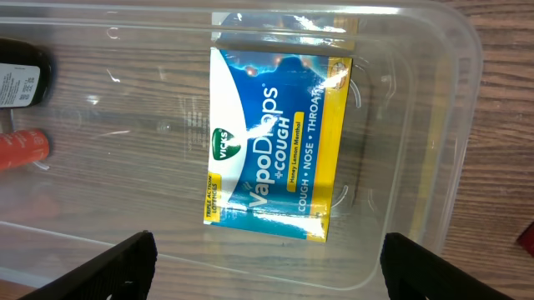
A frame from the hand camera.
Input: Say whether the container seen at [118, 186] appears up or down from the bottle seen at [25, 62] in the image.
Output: down
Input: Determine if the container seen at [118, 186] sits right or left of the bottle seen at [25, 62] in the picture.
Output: right
